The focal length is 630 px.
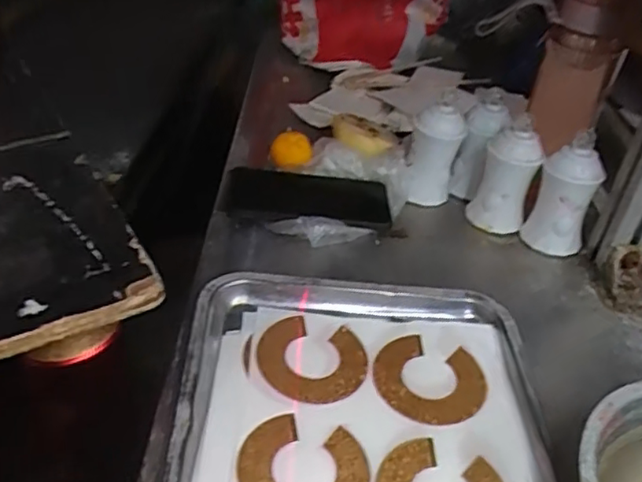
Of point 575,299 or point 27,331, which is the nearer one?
point 27,331

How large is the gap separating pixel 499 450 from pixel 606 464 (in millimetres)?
69

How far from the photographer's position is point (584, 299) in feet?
1.92

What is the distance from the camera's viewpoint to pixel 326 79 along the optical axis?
2.975 ft

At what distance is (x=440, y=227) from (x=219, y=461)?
1.181 feet

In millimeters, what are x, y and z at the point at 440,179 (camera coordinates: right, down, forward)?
(126, -64, 661)

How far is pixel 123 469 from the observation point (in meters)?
0.53

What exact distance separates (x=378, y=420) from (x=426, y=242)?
0.783 ft

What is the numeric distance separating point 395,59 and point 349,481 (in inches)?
27.96

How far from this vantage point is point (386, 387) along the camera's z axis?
0.47m

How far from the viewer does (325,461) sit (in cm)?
41.3

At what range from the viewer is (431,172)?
0.65 meters

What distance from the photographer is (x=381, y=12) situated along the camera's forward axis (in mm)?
954

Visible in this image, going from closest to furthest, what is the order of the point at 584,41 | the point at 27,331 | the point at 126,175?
the point at 27,331 → the point at 584,41 → the point at 126,175

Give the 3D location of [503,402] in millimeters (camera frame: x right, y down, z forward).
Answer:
(134, 118, 458)

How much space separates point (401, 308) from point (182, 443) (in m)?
0.22

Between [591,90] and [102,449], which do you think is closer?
[102,449]

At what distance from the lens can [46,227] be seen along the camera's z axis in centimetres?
45.8

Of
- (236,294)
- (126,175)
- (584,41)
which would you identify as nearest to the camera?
(236,294)

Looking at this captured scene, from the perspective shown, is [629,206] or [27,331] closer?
[27,331]

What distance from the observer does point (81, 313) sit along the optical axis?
0.39 m

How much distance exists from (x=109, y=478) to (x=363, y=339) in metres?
0.25

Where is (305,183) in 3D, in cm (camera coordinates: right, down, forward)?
(-1.7, -6.2, 67.7)
